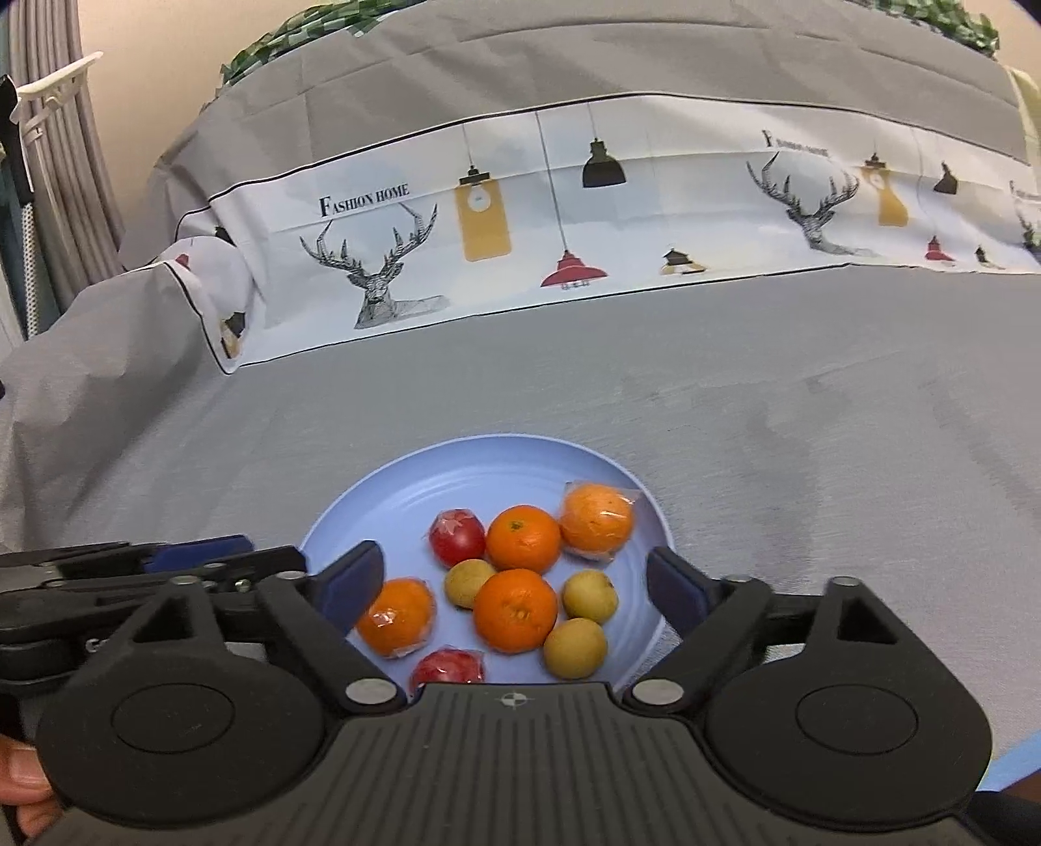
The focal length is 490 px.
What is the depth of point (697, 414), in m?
0.330
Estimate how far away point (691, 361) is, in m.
0.389
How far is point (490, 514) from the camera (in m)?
0.284
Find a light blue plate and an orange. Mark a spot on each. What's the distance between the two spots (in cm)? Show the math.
Light blue plate: pixel (404, 482), depth ≈ 30.5 cm
Orange: pixel (516, 610), depth ≈ 20.4 cm
Difference across the image ≈ 8.5 cm
Depth difference = 30.5 - 20.4 = 10.1 cm
Total distance = √(difference across the image² + depth difference²) = √(8.5² + 10.1²) = 13.2 cm
